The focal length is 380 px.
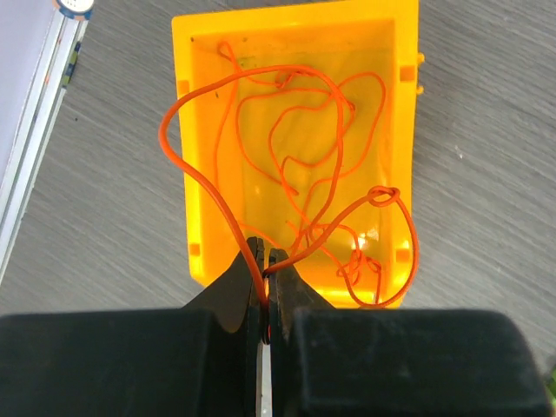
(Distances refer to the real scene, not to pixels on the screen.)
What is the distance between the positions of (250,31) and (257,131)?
0.288 feet

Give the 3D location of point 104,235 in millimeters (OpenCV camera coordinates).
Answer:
(-147, 23, 315)

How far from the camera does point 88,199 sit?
311 millimetres

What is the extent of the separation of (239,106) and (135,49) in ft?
0.305

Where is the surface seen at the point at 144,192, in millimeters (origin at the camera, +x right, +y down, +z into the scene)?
(-107, -13, 299)

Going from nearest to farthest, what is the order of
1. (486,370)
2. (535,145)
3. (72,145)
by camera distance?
1. (486,370)
2. (535,145)
3. (72,145)

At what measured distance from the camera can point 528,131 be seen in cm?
23.6

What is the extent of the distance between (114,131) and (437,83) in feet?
0.781

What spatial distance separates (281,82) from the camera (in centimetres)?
25.6

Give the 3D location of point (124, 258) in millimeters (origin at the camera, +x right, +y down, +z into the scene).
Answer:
(-130, 42, 316)

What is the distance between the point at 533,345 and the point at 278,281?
252mm

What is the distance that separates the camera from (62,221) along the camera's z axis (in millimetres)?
322

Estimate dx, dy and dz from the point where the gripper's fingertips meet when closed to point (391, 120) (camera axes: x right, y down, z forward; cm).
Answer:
(5.9, -6.1, 3.3)

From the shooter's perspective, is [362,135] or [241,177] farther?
[241,177]

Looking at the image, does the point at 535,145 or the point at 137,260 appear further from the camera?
the point at 137,260

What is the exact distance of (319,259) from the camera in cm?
27.6

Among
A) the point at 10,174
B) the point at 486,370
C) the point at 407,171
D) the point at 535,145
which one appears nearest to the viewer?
the point at 486,370

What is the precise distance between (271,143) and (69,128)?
169 mm

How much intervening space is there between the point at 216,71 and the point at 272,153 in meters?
0.070

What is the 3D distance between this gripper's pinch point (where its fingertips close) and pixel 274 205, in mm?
129

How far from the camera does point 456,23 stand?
0.231 m

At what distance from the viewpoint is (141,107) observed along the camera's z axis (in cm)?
28.4

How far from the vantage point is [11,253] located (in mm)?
340

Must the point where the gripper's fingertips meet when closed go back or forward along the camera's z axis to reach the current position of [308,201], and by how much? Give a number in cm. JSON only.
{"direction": "forward", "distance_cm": 12.1}

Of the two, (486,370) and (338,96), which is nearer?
(486,370)

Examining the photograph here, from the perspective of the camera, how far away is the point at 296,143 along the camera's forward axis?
0.264 m

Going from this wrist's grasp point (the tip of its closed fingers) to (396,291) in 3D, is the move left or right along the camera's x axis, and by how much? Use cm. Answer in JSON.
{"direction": "right", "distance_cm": 7.1}
